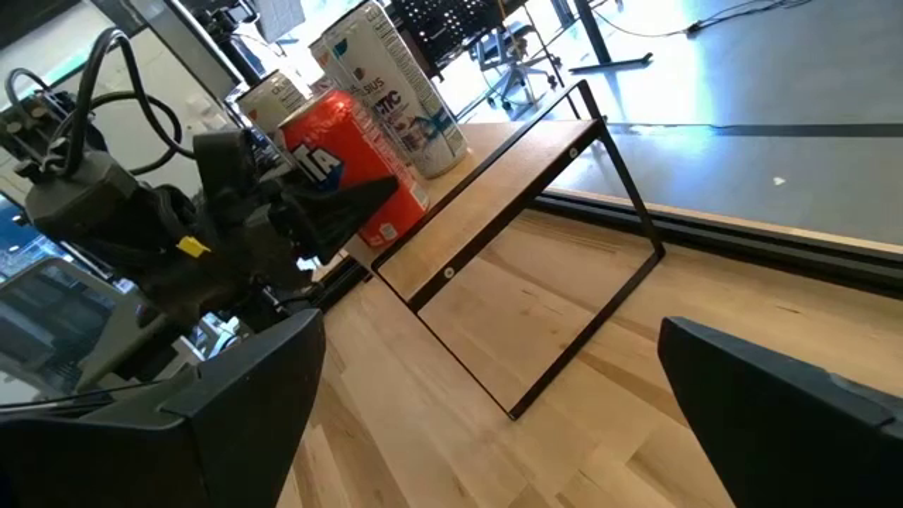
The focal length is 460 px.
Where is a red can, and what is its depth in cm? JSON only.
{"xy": [333, 138], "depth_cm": 32.7}
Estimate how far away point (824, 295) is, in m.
0.306
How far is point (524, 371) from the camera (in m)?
0.402
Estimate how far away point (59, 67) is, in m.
2.562
